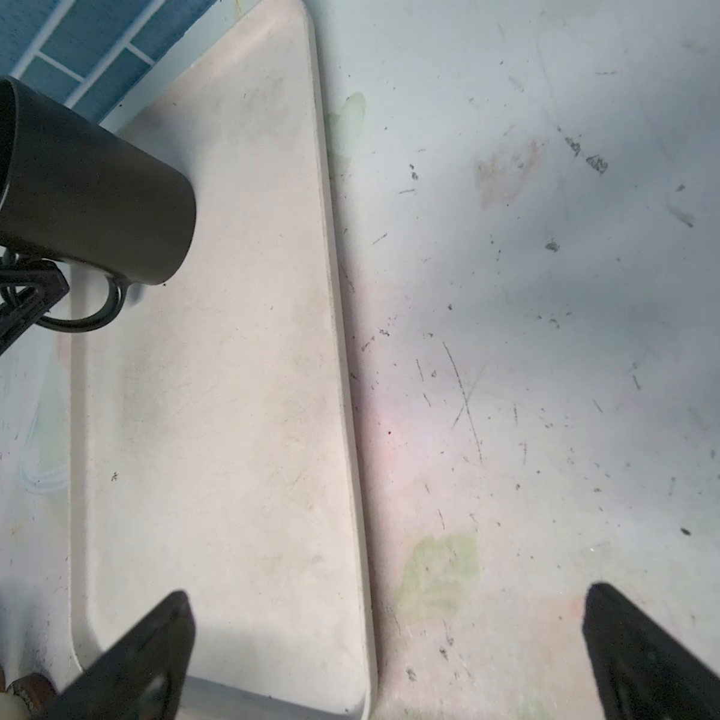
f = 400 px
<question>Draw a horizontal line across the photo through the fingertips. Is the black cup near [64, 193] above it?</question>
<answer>yes</answer>
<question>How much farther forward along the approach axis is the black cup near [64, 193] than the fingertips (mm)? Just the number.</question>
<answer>177</answer>
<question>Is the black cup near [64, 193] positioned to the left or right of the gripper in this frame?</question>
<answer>left</answer>
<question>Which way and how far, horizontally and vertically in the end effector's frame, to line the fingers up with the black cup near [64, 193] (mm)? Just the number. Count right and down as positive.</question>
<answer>[-170, -72]</answer>
